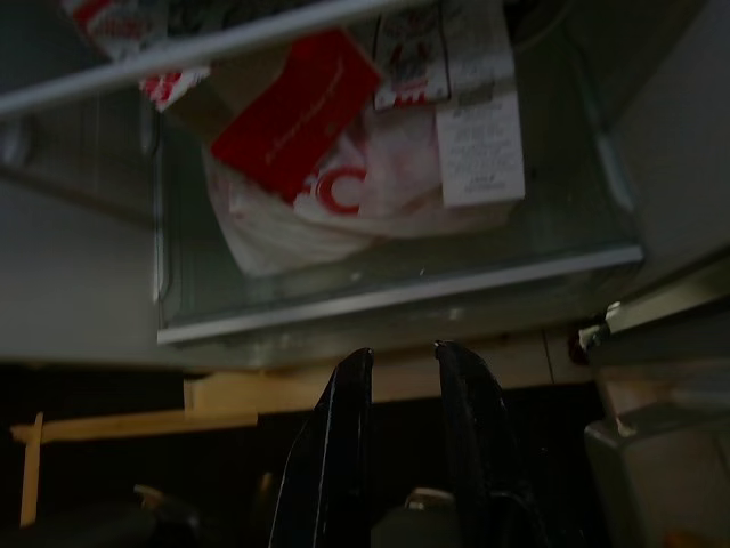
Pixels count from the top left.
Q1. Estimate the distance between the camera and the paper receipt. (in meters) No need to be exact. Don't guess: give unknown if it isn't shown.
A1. 0.22

